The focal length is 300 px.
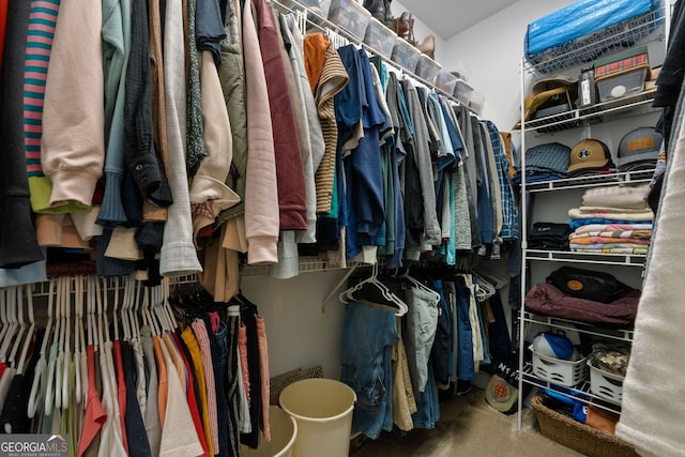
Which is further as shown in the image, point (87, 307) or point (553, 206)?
point (553, 206)

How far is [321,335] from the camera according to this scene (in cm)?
162

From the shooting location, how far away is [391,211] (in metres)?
1.16

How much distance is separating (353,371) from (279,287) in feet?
1.83

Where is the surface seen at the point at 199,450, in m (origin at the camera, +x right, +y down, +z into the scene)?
(-0.34, 0.53, 0.72)

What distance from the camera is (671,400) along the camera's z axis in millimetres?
316

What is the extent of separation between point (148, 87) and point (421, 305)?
134 cm

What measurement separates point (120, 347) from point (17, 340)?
0.68ft

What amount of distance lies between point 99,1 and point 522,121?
2.08m

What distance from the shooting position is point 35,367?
0.67m

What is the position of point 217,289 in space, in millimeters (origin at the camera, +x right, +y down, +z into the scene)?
(-378, 185, 911)

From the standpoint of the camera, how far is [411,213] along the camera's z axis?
4.15 ft

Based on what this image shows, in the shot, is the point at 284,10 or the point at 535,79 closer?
the point at 284,10

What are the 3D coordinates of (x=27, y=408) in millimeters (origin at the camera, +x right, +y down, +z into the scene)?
(-661, 377, 630)

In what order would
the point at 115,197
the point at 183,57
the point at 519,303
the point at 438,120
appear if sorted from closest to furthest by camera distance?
the point at 115,197, the point at 183,57, the point at 438,120, the point at 519,303

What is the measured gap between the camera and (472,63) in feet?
8.18

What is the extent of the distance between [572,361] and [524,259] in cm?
59

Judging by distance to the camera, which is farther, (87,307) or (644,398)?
(87,307)

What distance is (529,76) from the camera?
2160 mm

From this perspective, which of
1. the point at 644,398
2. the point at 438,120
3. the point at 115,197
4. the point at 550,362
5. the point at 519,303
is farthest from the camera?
the point at 519,303

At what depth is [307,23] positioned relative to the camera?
4.16 ft

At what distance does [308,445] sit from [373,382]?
0.37 meters

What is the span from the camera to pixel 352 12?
1.38 m
